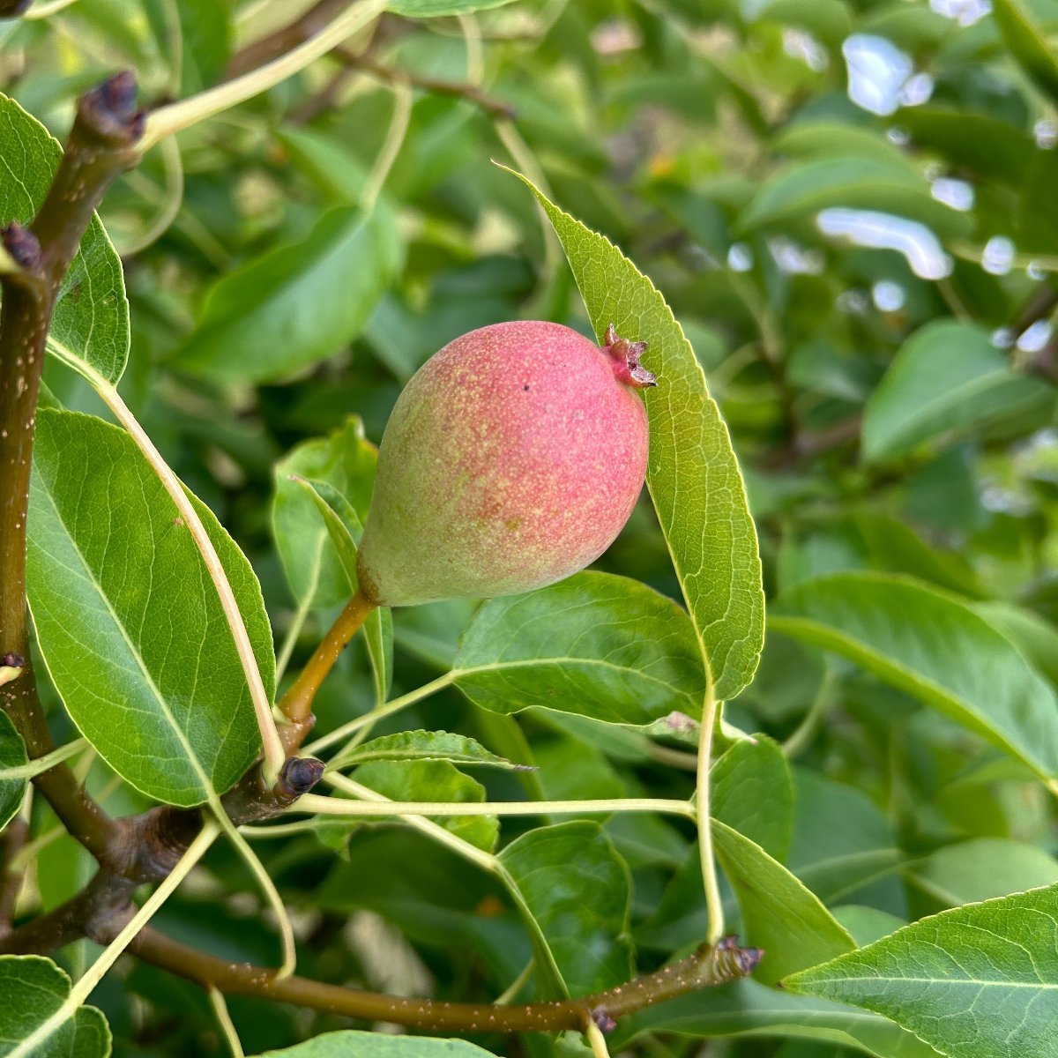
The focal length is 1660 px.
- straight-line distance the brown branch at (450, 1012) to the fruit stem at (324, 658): 2.0 inches
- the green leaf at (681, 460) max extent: 2.7 inches
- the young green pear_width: 1.2 inches
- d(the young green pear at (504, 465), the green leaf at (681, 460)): 1.1 inches
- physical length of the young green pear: 1.7 inches
